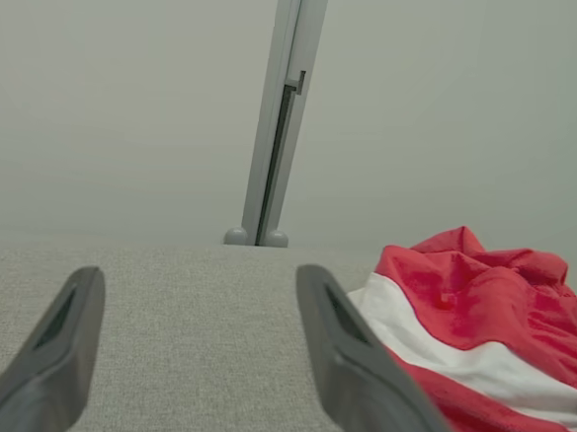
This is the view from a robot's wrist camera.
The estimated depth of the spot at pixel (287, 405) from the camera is 27.2 centimeters.
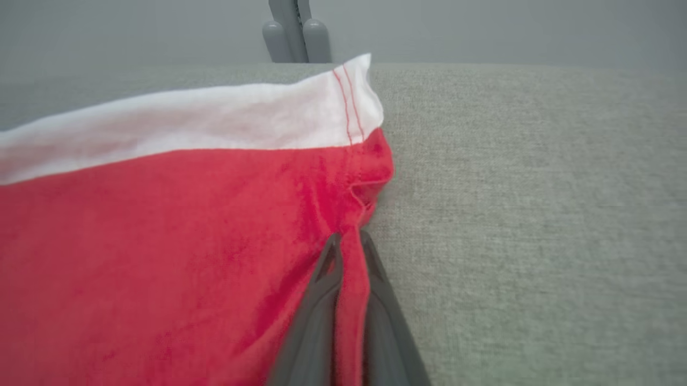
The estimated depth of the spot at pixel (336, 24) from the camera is 43.0 centimeters.
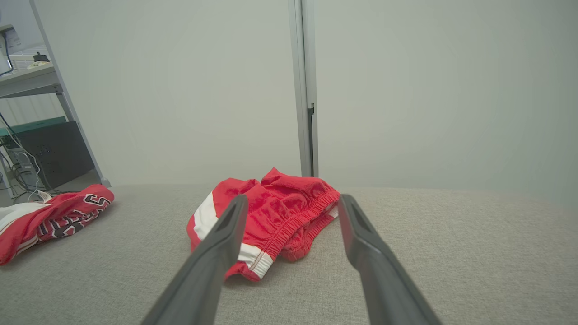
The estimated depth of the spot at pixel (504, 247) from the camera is 25.7 centimeters.
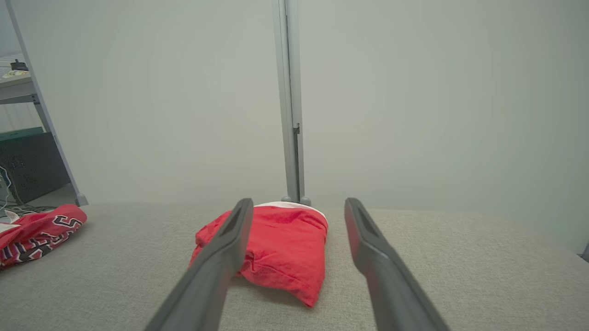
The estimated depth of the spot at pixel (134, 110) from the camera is 81.7 centimeters.
